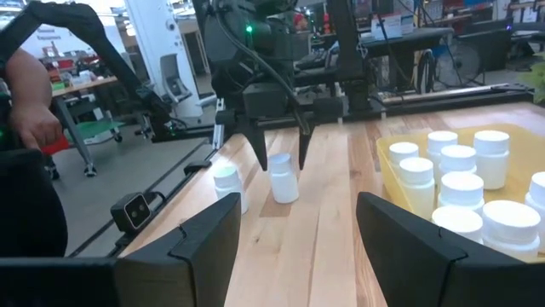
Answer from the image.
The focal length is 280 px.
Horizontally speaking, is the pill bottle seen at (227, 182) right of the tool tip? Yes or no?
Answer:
no
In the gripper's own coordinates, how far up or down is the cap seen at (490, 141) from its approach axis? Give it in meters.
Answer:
It's 0.047 meters down.
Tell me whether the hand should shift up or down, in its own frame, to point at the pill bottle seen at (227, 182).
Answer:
You'd move down.
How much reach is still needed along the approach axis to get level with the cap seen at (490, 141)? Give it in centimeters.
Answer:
22.7 centimeters along the approach axis.
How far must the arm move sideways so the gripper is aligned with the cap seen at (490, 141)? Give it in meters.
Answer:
From here, 0.256 meters to the right.
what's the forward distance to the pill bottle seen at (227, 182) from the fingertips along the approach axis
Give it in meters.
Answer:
0.260 meters more.
